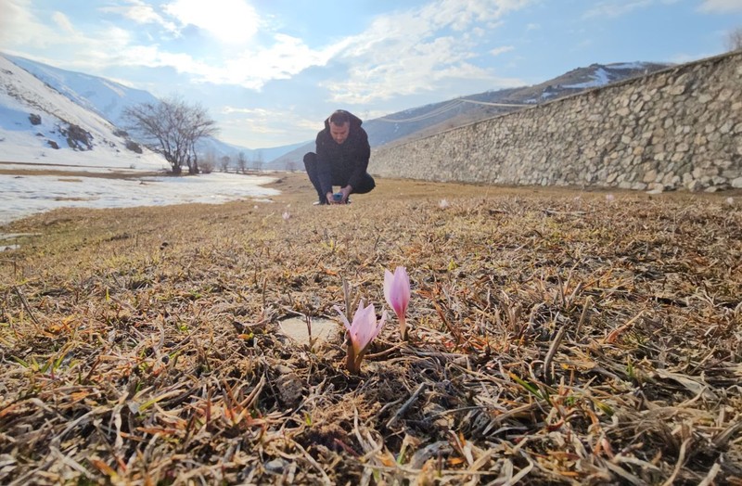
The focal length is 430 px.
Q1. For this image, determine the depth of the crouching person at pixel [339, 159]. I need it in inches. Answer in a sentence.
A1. The range from the camera to the crouching person at pixel [339, 159] is 167.5 in.

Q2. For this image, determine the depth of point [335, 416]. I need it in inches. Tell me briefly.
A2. The range from the camera to point [335, 416] is 44.2 in.

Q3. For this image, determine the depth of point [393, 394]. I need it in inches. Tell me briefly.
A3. The range from the camera to point [393, 394] is 45.7 in.

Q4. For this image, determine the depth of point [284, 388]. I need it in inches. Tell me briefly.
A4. The range from the camera to point [284, 388] is 46.2 in.

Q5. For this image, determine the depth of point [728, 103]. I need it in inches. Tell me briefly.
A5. The range from the camera to point [728, 103] is 186.6 in.

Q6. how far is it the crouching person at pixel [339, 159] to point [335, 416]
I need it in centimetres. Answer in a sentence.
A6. The actual distance between the crouching person at pixel [339, 159] and point [335, 416] is close to 339.4 cm.

